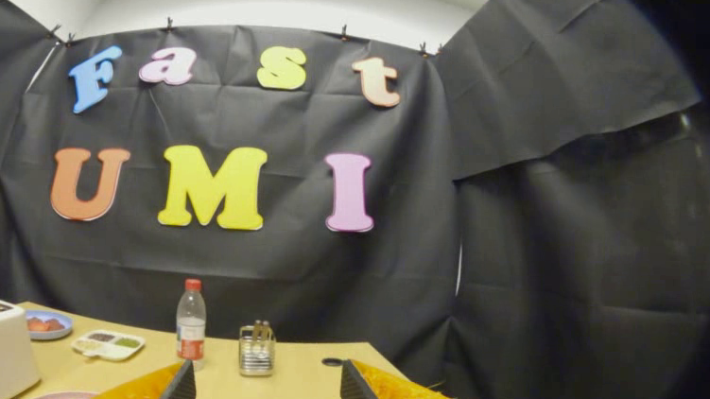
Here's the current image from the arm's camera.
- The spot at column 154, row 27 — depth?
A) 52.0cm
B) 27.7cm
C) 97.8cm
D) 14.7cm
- C
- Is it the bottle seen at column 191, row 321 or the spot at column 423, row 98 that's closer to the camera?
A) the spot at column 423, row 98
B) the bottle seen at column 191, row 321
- B
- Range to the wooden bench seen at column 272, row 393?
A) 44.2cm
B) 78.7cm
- A
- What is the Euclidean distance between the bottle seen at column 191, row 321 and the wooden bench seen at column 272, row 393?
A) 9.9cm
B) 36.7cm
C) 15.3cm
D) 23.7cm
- D
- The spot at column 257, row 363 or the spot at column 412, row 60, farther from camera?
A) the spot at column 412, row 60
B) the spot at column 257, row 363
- A
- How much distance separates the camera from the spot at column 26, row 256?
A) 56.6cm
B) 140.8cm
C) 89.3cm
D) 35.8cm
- A
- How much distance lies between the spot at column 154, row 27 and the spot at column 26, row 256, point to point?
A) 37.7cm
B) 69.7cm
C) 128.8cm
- C
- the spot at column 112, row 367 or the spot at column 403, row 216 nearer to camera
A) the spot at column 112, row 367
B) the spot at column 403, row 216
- A
